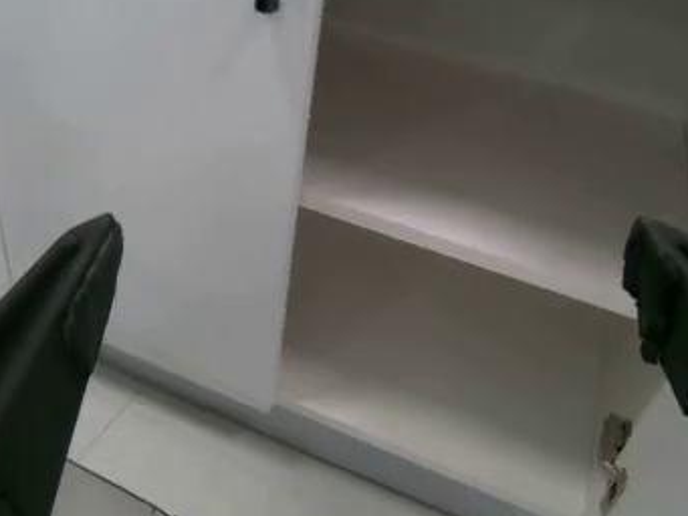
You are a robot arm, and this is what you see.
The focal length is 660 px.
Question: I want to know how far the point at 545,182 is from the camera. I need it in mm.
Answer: Roughly 702 millimeters from the viewpoint.

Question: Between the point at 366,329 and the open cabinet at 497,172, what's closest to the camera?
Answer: Going with the open cabinet at 497,172.

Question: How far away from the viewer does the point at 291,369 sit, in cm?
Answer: Close to 80.5 centimeters.

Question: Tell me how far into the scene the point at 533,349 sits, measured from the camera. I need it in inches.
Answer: Roughly 34.0 inches.

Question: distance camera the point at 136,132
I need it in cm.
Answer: About 64.2 centimeters.

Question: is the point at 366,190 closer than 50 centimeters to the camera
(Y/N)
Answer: N.

